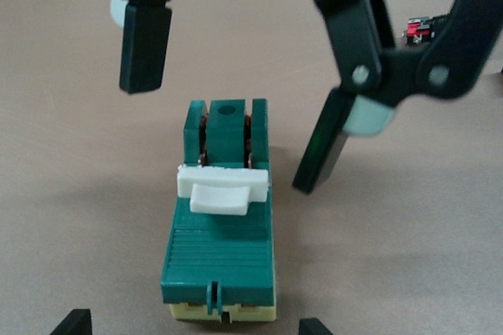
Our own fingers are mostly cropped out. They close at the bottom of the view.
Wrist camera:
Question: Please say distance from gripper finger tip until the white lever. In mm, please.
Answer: 69 mm

